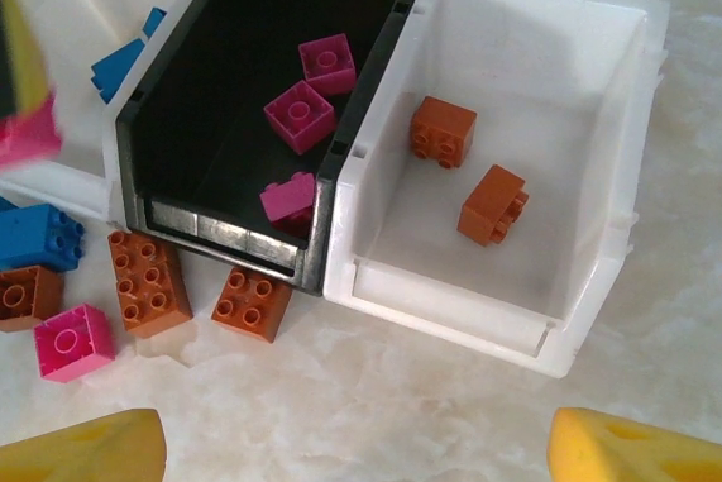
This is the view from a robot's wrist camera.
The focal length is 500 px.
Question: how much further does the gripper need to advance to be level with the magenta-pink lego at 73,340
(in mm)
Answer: 154mm

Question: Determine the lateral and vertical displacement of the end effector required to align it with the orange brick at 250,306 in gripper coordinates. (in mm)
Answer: Left: 55mm, down: 73mm

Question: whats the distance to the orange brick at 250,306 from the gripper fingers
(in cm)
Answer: 18.2cm

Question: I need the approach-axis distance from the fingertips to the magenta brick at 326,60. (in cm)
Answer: 27.4cm

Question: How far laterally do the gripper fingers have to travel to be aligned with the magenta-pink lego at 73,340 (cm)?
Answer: Left: 15.5cm

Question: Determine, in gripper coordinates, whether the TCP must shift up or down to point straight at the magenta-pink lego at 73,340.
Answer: Down

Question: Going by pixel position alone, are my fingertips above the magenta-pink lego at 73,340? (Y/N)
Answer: N

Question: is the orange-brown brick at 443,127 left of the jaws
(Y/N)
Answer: N

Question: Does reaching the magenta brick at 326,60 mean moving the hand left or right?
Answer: Left

